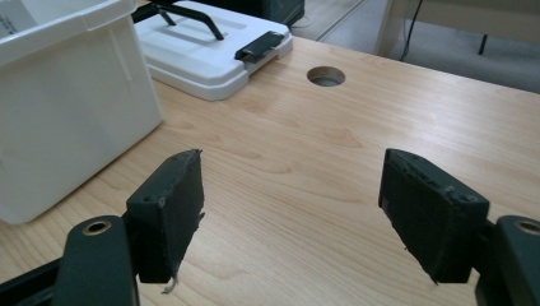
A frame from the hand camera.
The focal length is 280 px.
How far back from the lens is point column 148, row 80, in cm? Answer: 25cm.
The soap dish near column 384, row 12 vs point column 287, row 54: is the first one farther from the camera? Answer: This photo doesn't show any soap dish.
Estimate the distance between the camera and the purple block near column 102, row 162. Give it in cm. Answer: I'd need a view that shows the purple block, and this one doesn't.
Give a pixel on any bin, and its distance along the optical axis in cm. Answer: column 70, row 101, 20cm
